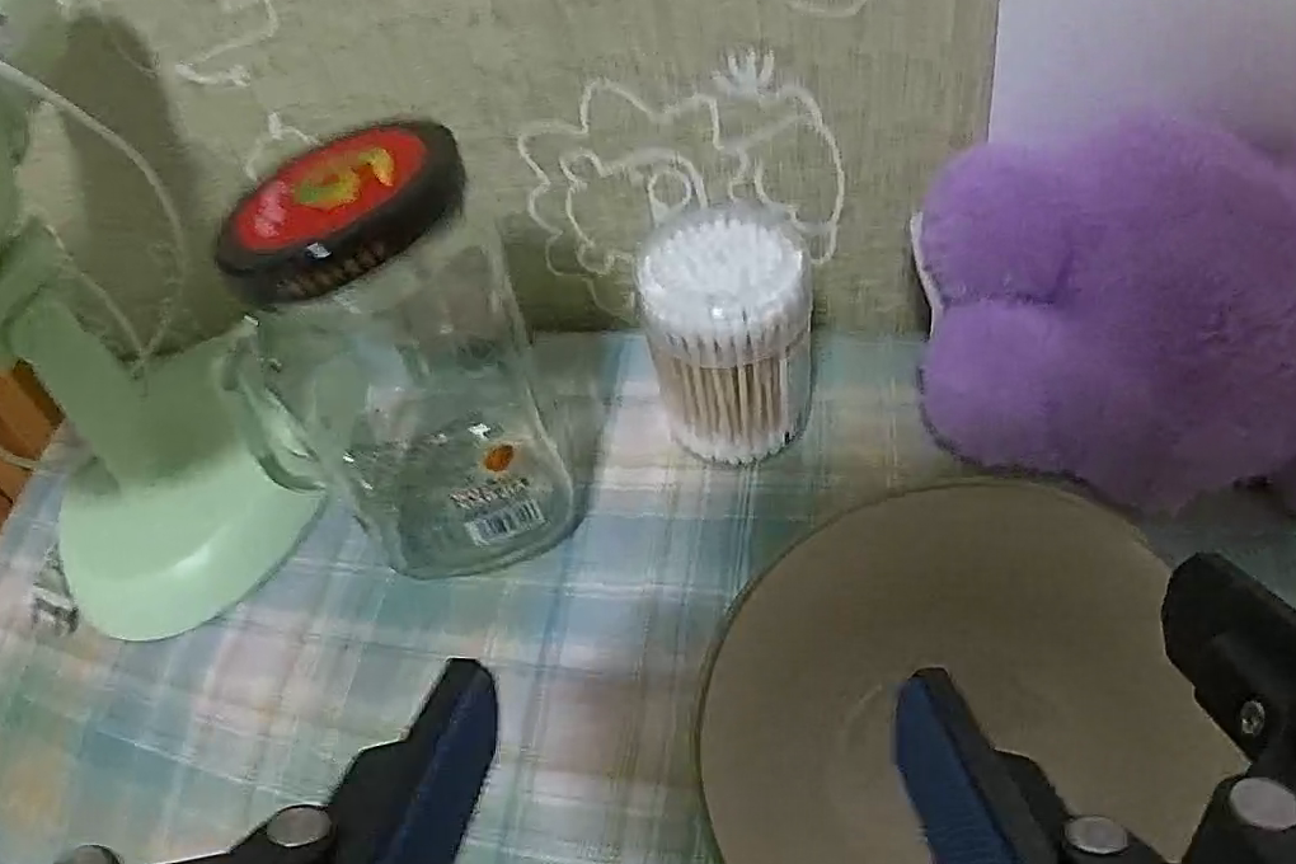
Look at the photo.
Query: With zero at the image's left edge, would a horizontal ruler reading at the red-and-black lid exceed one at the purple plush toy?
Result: No.
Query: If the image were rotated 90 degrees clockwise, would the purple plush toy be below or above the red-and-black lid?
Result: Below.
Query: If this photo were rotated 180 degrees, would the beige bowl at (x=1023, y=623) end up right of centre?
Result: No.
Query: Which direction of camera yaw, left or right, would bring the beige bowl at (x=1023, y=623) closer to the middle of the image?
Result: Right.
